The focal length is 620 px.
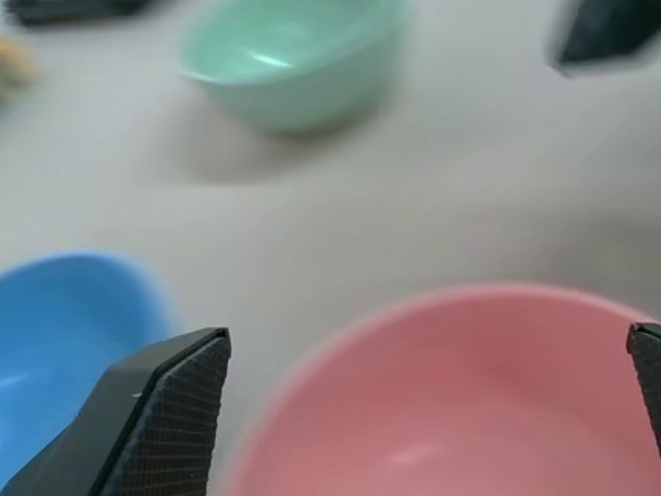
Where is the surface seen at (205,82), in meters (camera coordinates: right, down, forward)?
(-0.066, -0.088, 0.346)

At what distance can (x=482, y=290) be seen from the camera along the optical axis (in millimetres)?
177

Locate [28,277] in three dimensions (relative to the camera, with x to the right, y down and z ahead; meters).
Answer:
(-0.130, 0.013, 0.278)

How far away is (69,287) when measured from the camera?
0.278 m

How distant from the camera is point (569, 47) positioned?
6.55 inches

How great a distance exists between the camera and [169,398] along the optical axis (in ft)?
0.247

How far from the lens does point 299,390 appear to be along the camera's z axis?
182 millimetres

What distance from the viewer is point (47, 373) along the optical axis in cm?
28.3

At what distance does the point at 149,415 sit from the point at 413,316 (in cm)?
12.3

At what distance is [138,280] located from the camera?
25.1 centimetres

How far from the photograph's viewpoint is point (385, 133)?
0.339 metres

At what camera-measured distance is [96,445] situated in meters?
0.065

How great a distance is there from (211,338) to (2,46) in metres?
0.550

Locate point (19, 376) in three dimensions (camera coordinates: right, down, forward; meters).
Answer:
(-0.138, 0.058, 0.282)
